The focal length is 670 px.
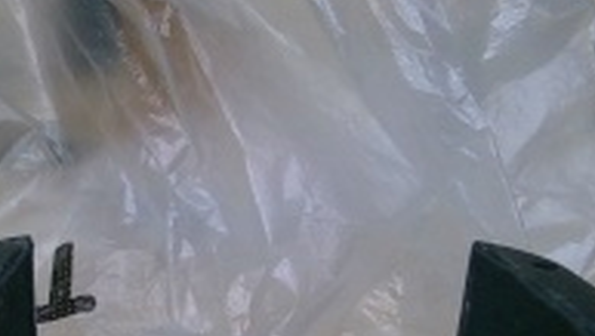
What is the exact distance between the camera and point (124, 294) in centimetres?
18.7

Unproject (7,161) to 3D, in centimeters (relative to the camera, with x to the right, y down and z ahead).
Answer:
(-9.2, -0.2, 20.2)

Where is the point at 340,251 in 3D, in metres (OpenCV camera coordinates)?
(0.012, 0.024, 0.199)

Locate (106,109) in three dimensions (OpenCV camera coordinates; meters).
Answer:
(-0.061, -0.019, 0.210)

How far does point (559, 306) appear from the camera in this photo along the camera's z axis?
0.084 metres

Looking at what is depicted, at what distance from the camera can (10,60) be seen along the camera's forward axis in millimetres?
211

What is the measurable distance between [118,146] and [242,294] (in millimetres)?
61

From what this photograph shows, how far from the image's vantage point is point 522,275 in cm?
9.2

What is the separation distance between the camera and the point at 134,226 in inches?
7.70

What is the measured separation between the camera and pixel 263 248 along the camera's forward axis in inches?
7.81

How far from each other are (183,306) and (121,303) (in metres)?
0.018

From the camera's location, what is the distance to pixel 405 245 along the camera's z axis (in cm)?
19.9

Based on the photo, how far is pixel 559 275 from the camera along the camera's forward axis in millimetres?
94

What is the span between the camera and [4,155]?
7.95 inches
